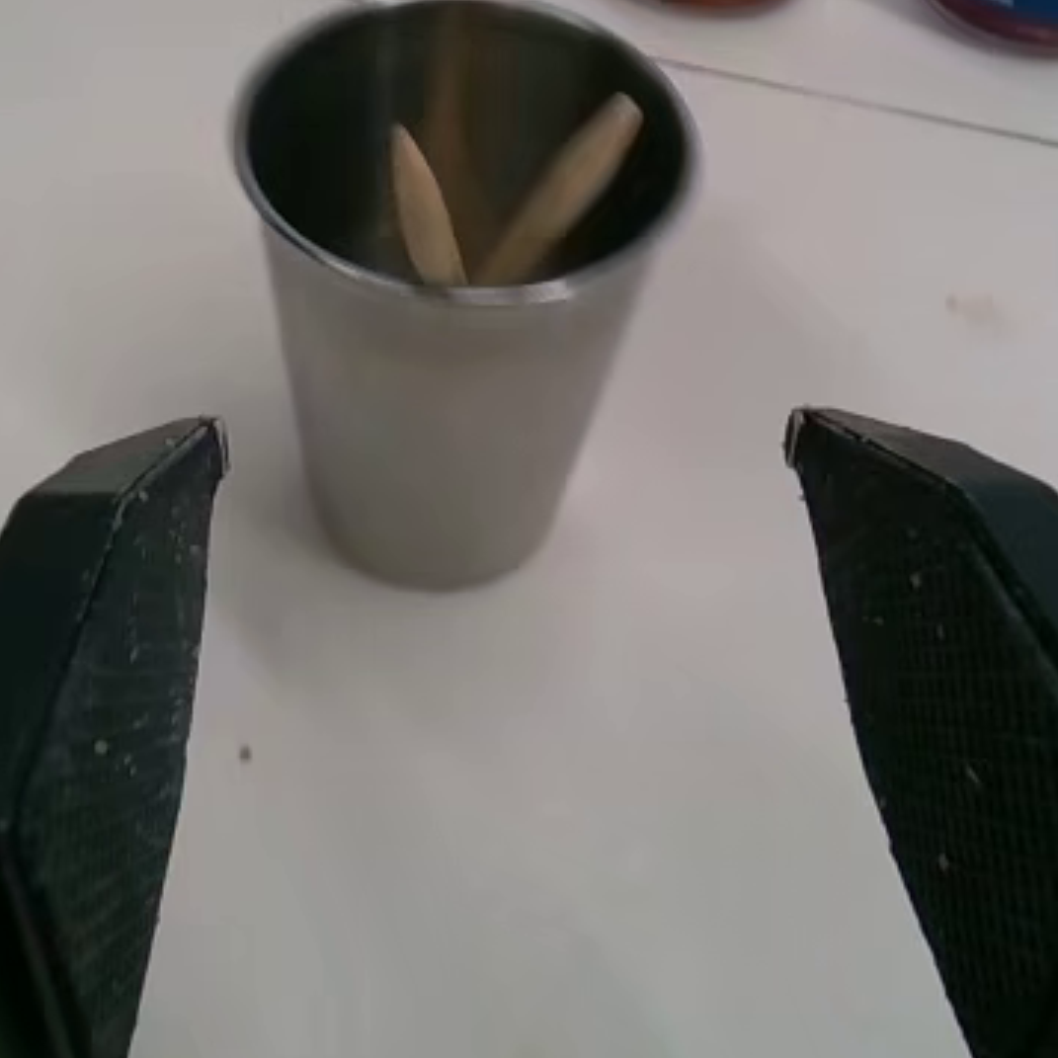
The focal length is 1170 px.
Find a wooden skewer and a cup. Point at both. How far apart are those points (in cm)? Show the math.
Wooden skewer: pixel (579, 173), depth ≈ 18.0 cm
Cup: pixel (443, 401), depth ≈ 16.5 cm
Difference across the image ≈ 4.1 cm
Depth difference = 18.0 - 16.5 = 1.5 cm
Total distance = √(difference across the image² + depth difference²) = √(4.1² + 1.5²) = 4.4 cm
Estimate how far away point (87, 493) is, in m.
0.077
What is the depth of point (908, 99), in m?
0.312
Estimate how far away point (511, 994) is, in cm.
16.6
